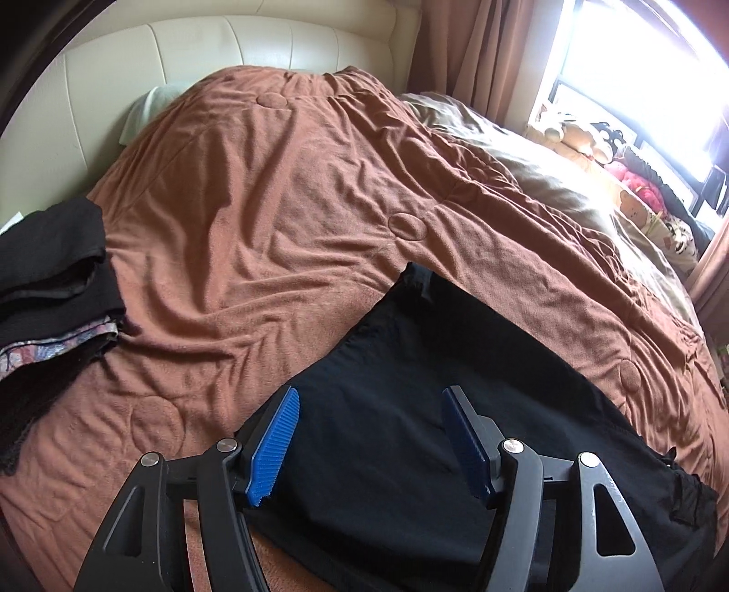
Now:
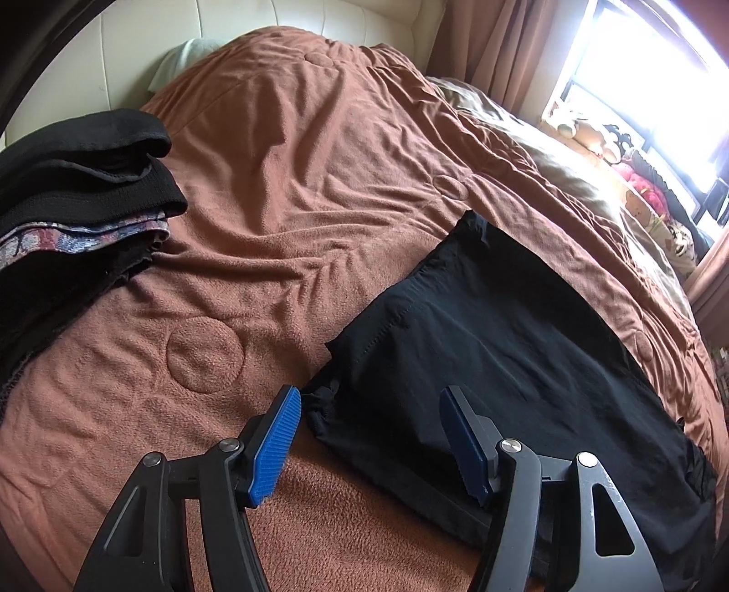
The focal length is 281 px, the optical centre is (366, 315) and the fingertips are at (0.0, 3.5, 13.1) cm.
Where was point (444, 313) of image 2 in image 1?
[361, 392]
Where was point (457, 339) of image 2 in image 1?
[370, 421]
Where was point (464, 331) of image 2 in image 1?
[382, 410]
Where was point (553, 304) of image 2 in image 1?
[507, 358]
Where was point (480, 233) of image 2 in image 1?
[420, 289]
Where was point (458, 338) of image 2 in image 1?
[372, 420]
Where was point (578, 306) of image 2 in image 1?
[538, 355]
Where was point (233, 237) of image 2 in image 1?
[178, 319]
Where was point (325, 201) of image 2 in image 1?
[268, 264]
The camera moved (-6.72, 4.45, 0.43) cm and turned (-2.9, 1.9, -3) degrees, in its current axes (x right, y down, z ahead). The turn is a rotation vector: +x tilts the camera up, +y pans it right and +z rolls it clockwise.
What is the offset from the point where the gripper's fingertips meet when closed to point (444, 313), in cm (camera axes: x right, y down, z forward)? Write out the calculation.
In image 1: (361, 392)
Lens distortion: small
With the camera's turn undone = (361, 392) rotated by (2.9, -1.9, 3) degrees = (348, 376)
Disparity in x = 348 - 444 = -96 px
Pixels from centre = 348 - 366 = -18 px
Depth = (focal length * move right - pixels from centre * move ahead) / disparity = (281 * (-6.72) - (-18) * 0.43) / (-96) = (-1888.32 - (-7.74)) / (-96) = -1880.58 / (-96) = 19.6 cm
Right of the camera ~ 5.6 cm
Down from the camera ~ -0.2 cm
Offset = (right, down, depth) - fingertips = (5.6, -0.2, 19.6) - (0.0, 3.5, 13.1) = (5.6, -3.7, 6.5) cm
Between the fingers? no
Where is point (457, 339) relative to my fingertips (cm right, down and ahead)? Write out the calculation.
In image 1: (370, 421)
Lens distortion: small
With the camera's turn undone = (370, 421) rotated by (2.9, -1.9, 3) degrees = (356, 405)
Disparity in x = 356 - 457 = -101 px
Pixels from centre = 356 - 366 = -10 px
Depth = (focal length * move right - pixels from centre * move ahead) / disparity = (281 * (-6.72) - (-10) * 0.43) / (-101) = (-1888.32 - (-4.3)) / (-101) = -1884.02 / (-101) = 18.7 cm
Right of the camera ~ 6.3 cm
Down from the camera ~ 1.6 cm
Offset = (right, down, depth) - fingertips = (6.3, 1.6, 18.7) - (0.0, 3.5, 13.1) = (6.3, -1.9, 5.6) cm
Between the fingers? no
